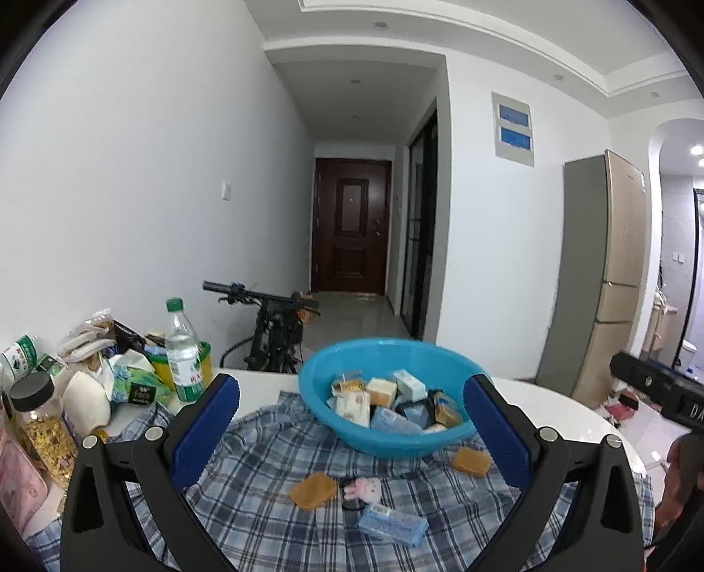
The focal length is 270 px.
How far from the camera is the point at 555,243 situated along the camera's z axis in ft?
4.88

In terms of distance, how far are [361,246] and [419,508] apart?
161.17 inches

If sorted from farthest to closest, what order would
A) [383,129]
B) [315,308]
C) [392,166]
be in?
[392,166], [383,129], [315,308]

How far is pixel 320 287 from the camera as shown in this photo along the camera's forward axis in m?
4.40

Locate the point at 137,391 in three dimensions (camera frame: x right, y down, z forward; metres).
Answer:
(-0.388, 0.171, 0.353)

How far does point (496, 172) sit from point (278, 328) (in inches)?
64.15

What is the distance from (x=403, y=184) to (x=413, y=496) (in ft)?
11.01

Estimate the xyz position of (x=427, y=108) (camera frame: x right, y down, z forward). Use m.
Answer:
(0.645, -1.592, 1.821)

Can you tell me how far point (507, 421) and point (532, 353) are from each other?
215.1 cm

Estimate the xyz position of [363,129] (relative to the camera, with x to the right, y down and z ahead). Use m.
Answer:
(0.161, -2.254, 3.146)

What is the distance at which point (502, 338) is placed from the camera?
1.68 m

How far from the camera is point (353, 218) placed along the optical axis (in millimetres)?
4111

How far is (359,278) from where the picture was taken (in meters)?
4.34

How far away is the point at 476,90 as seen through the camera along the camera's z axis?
125.2 cm

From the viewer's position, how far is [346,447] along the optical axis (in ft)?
1.28

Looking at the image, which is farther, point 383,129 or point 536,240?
point 383,129

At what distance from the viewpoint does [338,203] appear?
4.06 meters

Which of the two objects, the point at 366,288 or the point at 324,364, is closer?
the point at 324,364

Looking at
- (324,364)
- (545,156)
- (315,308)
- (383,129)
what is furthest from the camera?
(383,129)

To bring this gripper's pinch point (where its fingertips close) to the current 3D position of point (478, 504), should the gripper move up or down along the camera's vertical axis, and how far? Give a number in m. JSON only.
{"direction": "down", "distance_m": 0.234}

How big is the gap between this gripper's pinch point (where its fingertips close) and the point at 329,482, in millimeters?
273

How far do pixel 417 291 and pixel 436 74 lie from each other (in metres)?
2.04

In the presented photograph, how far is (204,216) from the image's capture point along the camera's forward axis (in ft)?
3.50

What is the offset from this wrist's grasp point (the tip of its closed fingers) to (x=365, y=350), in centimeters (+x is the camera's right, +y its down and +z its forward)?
(3.3, 8.5, 46.0)

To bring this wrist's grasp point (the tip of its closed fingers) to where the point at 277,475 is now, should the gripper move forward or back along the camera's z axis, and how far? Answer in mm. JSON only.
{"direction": "forward", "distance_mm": 190}

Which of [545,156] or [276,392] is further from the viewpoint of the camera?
[545,156]

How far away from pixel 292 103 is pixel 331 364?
8.940 feet
